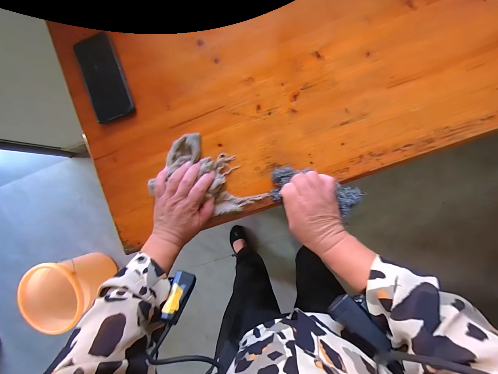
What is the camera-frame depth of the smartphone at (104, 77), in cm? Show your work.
Edges: (90, 36), (118, 119)
Physical size parallel to the image plane ~ 16.6 cm
Apparent size = sqrt((118 - 90)**2 + (119 - 36)**2) = 88 px
Focal length ~ 220 px
Distance = focal length * physical size / apparent size = 220 * 16.6 / 88 = 41.5 cm
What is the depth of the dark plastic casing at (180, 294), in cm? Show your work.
Edges: (187, 272), (168, 323)
Physical size parallel to the image plane ~ 8.3 cm
Apparent size = sqrt((187 - 168)**2 + (323 - 272)**2) = 54 px
Distance = focal length * physical size / apparent size = 220 * 8.3 / 54 = 33.8 cm
